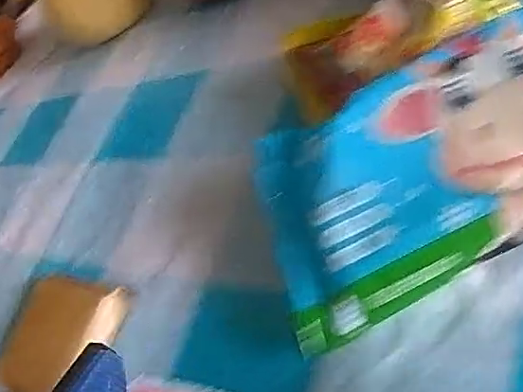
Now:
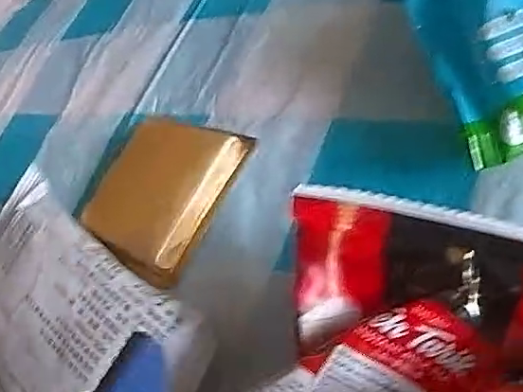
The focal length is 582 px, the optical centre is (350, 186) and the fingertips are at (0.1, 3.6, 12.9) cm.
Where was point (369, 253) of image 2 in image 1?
out of view
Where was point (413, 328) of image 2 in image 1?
out of view
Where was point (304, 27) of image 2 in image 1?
[190, 179]
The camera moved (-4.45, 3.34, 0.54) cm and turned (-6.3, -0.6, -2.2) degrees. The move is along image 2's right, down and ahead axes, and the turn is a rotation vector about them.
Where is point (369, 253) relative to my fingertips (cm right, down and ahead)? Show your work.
Match in image 1: out of view, so can't triangulate
Depth by eye ≈ 13.4 cm
Right of the camera = (x − centre x) × depth ÷ focal length = (369 − 350) × 13.4 ÷ 582 = 0.4 cm
Down from the camera = (y − centre y) × depth ÷ focal length = (253 − 186) × 13.4 ÷ 582 = 1.5 cm
Offset = (right, down, depth) − fingertips = (0.4, 1.5, 13.4) − (0.1, 3.6, 12.9) = (0.3, -2.1, 0.5) cm
Between the fingers? no
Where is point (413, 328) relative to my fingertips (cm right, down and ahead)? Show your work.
Match in image 1: out of view, so can't triangulate
Depth by eye ≈ 12.5 cm
Right of the camera = (x − centre x) × depth ÷ focal length = (413 − 350) × 12.5 ÷ 582 = 1.4 cm
Down from the camera = (y − centre y) × depth ÷ focal length = (328 − 186) × 12.5 ÷ 582 = 3.0 cm
Offset = (right, down, depth) − fingertips = (1.4, 3.0, 12.5) − (0.1, 3.6, 12.9) = (1.3, -0.6, -0.4) cm
Between the fingers? yes
